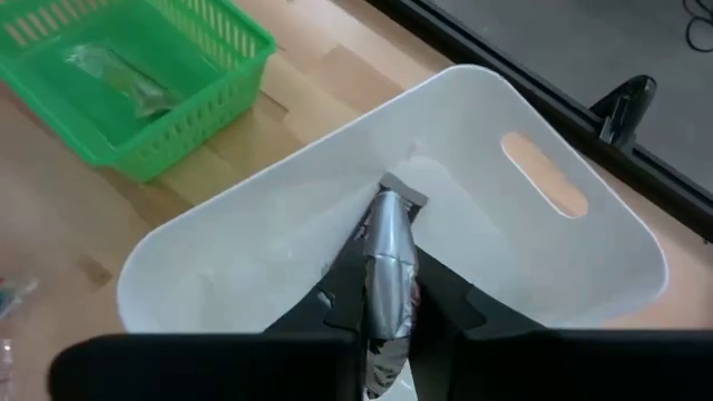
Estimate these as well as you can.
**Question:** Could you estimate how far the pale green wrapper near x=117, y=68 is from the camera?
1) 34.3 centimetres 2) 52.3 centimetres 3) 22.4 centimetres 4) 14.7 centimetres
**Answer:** 3) 22.4 centimetres

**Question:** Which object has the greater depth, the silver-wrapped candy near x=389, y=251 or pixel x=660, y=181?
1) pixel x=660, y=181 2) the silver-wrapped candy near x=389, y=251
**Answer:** 1) pixel x=660, y=181

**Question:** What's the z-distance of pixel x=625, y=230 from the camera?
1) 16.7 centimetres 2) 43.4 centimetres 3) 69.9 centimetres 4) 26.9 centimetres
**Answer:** 1) 16.7 centimetres

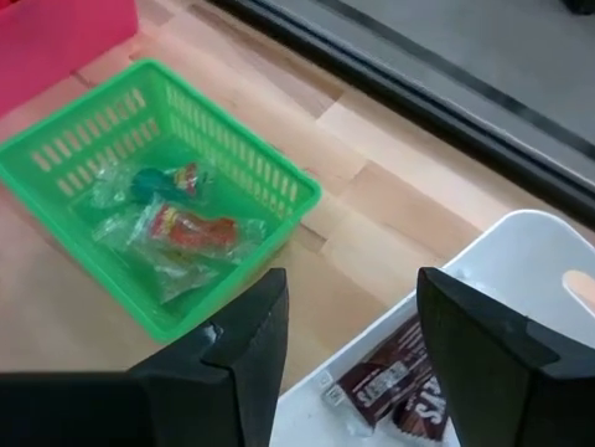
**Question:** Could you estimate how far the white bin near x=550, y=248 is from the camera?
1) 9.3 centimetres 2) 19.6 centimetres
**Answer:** 2) 19.6 centimetres

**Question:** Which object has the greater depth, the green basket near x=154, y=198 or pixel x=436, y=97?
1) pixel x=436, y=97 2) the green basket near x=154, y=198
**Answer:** 1) pixel x=436, y=97

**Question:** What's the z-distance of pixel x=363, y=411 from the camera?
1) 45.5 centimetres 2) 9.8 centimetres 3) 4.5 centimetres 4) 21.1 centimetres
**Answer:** 4) 21.1 centimetres

